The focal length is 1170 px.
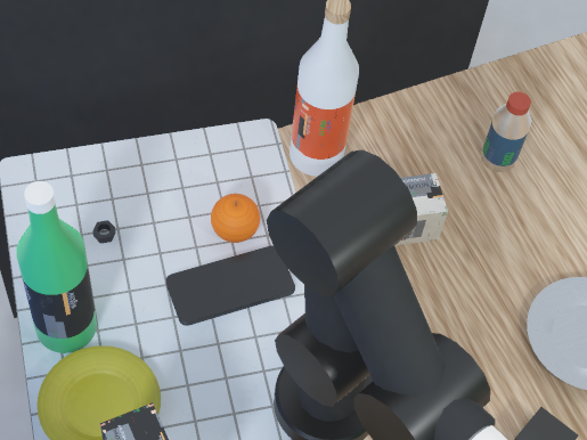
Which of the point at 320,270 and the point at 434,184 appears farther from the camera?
the point at 434,184

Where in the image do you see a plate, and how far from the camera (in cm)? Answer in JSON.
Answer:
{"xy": [92, 397], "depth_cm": 141.4}

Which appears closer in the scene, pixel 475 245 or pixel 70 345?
pixel 70 345

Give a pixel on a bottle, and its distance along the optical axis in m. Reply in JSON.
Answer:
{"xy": [55, 275], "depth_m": 1.289}

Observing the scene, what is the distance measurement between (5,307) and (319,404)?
48.09 inches

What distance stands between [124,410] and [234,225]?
10.83 inches

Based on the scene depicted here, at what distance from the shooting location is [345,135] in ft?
5.14

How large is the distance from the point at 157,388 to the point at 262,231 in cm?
26.8

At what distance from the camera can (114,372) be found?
1431mm

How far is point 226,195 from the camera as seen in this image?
1.53m

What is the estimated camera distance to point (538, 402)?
1.46 m

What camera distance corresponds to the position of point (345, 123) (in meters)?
1.54

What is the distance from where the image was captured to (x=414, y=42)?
2.18m

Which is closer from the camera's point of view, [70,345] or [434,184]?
[70,345]

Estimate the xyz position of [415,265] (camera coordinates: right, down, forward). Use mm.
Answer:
(161, 60, 1551)

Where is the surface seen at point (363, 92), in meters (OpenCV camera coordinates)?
(0.133, -0.244, 2.246)

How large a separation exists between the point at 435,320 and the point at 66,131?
0.78 metres

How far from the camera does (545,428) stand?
54.33 inches

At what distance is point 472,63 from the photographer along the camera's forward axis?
2.84 m

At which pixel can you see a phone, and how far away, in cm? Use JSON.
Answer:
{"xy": [229, 285], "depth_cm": 150.5}
